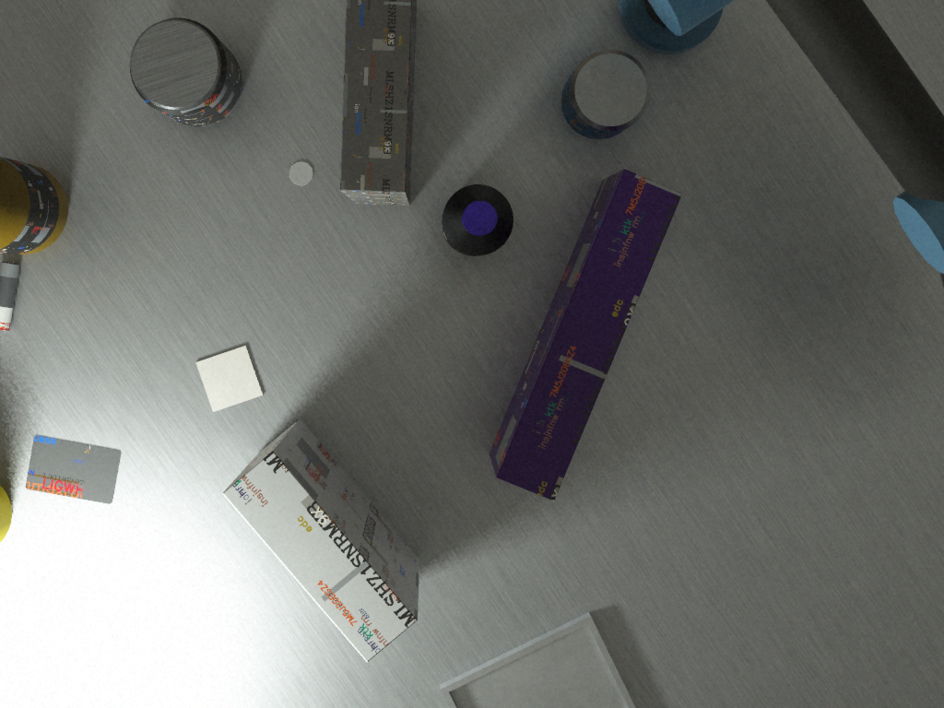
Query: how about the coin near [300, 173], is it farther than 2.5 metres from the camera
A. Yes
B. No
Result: B
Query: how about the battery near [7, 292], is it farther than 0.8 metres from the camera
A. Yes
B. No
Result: A
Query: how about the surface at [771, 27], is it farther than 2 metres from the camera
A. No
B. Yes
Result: A
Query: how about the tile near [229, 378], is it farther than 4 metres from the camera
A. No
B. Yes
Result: A
